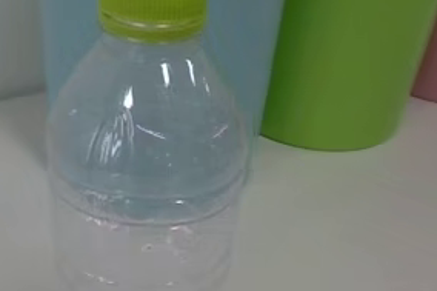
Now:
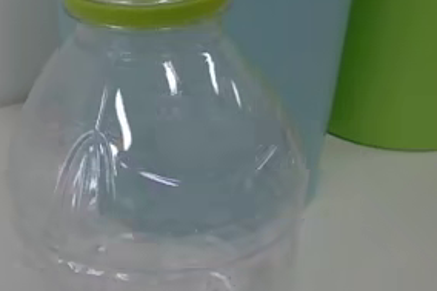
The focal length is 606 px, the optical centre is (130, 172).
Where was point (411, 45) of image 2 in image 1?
[327, 63]
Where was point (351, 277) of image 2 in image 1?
[277, 248]
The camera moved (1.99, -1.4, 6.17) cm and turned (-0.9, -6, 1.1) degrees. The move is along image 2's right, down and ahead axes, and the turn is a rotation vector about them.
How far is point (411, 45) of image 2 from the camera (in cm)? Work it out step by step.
Match in image 1: (327, 63)
Lens distortion: small
Corrected for the turn = (327, 63) rotated by (0.9, 6, -1.1) degrees = (398, 44)
Shift in x = 398 - 411 = -13 px
Pixels from centre = 398 - 130 = 268 px
Depth = (focal length · move right - pixels from centre · move ahead) / shift = (606 · 1.99 - 268 · 6.17) / (-13) = (1205.94 - 1653.56) / (-13) = -447.62 / (-13) = 34.4 cm
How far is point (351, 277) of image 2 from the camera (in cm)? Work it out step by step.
Match in image 1: (277, 248)
Lens distortion: small
Corrected for the turn = (277, 248) rotated by (0.9, 6, -1.1) degrees = (347, 237)
Shift in y = 237 - 277 = -40 px
Pixels from centre = 237 - 172 = 65 px
Depth = (focal length · move down - pixels from centre · move ahead) / shift = (606 · (-1.4) - 65 · 6.17) / (-40) = (-848.4 - 401.05) / (-40) = -1249.45 / (-40) = 31.2 cm
